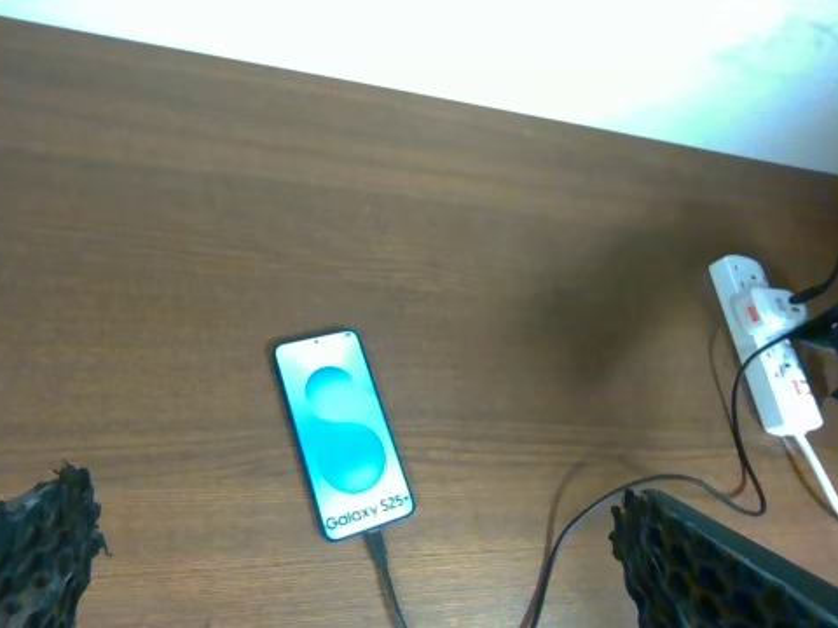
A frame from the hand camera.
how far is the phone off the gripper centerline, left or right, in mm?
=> left by 24 millimeters
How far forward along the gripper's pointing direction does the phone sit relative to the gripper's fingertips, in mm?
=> 302 millimeters
